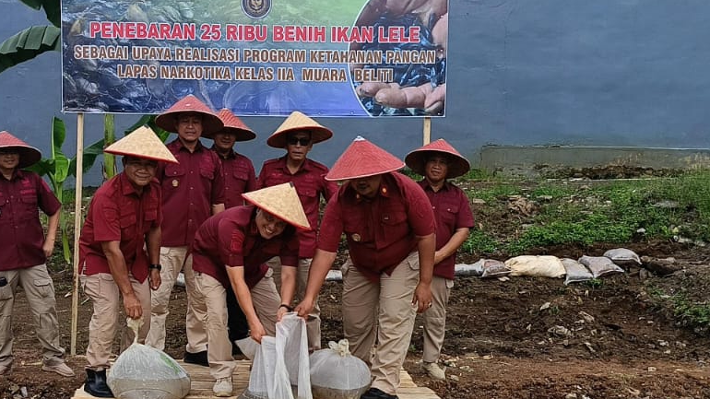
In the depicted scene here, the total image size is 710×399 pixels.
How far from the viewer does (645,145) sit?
12.8m

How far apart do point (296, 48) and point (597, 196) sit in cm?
480

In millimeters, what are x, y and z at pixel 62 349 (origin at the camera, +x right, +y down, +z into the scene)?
(-1800, 921, 5959)

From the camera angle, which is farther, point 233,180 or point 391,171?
point 233,180

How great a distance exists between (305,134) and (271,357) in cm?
182

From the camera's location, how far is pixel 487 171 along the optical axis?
12498 mm

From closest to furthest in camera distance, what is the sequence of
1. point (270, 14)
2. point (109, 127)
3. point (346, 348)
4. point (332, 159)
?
1. point (346, 348)
2. point (270, 14)
3. point (109, 127)
4. point (332, 159)

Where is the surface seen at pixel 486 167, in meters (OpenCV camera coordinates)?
(1.62, -0.39, 12.58)

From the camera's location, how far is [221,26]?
6.78 metres

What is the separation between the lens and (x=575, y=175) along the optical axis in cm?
1225

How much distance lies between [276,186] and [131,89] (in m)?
2.50

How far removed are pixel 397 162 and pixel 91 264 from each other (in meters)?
1.67

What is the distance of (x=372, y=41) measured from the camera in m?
6.83

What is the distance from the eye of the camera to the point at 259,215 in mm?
4593

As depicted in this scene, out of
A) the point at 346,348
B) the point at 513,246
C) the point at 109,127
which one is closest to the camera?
the point at 346,348

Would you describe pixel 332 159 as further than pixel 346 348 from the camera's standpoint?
Yes

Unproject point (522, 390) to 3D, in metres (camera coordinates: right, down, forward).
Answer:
(0.99, 1.13, 5.92)

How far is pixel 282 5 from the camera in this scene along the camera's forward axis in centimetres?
680

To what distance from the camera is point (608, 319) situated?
25.8 feet

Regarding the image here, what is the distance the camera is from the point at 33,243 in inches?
225

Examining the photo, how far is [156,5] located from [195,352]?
8.02 feet

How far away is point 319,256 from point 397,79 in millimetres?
2389

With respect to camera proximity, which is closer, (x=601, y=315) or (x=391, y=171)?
(x=391, y=171)
